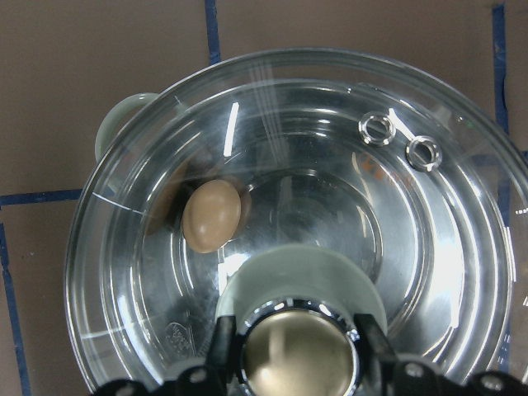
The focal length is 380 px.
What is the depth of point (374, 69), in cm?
20.1
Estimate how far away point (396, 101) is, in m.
0.209
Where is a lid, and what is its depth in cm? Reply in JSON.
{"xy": [415, 148], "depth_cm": 21.8}
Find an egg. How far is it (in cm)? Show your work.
Pixel: (213, 208)
Edges: (186, 241), (236, 191)
Size in pixels = √((236 - 186)² + (241 - 191)²) = 71 px
True size ≈ 5.2 cm
Depth = focal length × true size / size in pixels = 380 × 5.2 / 71 = 27.8 cm
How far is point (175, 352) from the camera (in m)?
0.242
